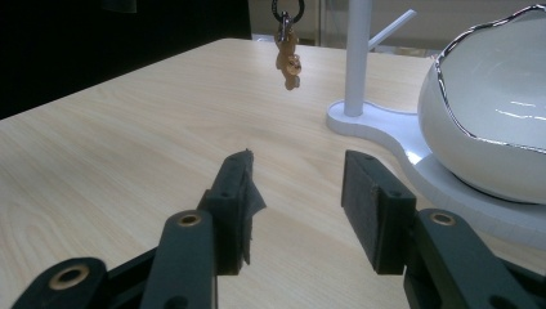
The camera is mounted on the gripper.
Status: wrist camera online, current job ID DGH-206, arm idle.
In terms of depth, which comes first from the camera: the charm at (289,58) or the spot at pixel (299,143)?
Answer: Looking at the charm at (289,58) and the spot at pixel (299,143), the camera sits closer to the charm at (289,58).
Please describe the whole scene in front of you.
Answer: I see a light wood-grain table with my two dark gripper fingers reaching in from the bottom. A small golden charm hangs from a dark ring near the top, beside a white stand with an upright post and a slanted peg. On the right is a glossy white bowl-like object with a wavy silver rim, and the area beyond the table at the upper left is very dark.
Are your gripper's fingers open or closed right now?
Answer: Open
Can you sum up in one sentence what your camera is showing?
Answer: My open black gripper is over a light wood-grain tabletop, with a small golden charm hanging ahead and a white stand and a shiny white bowl-like object with a silvery wavy rim to the right.
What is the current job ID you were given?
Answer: DGH-206
